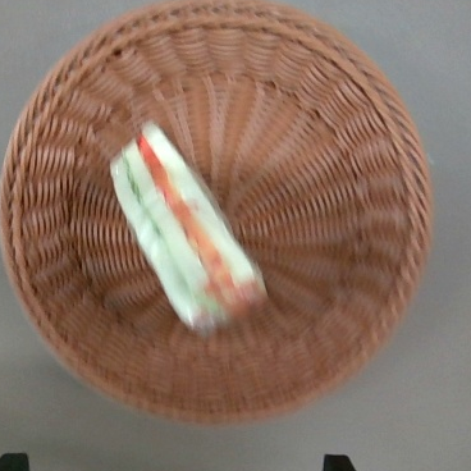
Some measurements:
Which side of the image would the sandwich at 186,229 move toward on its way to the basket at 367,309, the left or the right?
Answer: right
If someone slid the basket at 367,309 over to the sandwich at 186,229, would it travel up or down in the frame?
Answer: up
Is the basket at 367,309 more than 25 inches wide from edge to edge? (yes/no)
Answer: no
